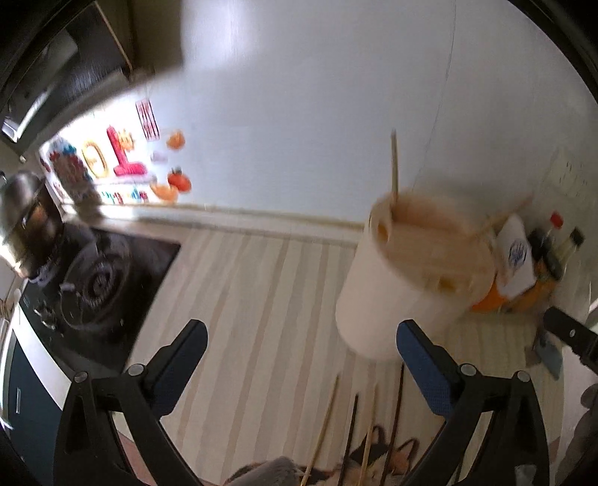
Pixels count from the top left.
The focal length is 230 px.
Estimate the distance between the camera and the spot at (x=194, y=300). (Unit: inches) Number only. 14
From where this photo was taken, how far away is the spot at (x=450, y=99)? (Unit: inches) Number only. 8
Which is closer: the spot at (x=266, y=158), the spot at (x=254, y=94)? spot at (x=254, y=94)
The spot at (x=194, y=300) is how far from the spot at (x=376, y=396)? (Unit: inches) Number only. 12
How much distance separates the camera from the spot at (x=376, y=396)? (Unit: inches) Number only. 10
Does the spot at (x=103, y=258) appear closer to the camera than the spot at (x=433, y=78) in this picture? no
